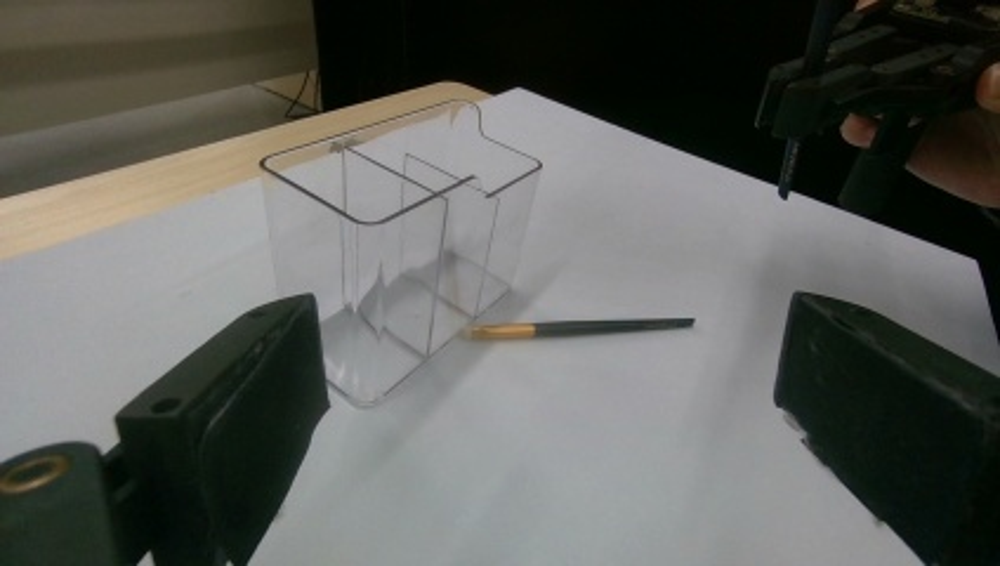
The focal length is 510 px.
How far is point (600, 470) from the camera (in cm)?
22.7
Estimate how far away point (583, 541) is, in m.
0.201
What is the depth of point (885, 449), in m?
0.068
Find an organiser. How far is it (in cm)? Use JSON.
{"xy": [354, 229], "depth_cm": 17.2}
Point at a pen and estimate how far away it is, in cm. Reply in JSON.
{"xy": [567, 326], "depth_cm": 29.0}
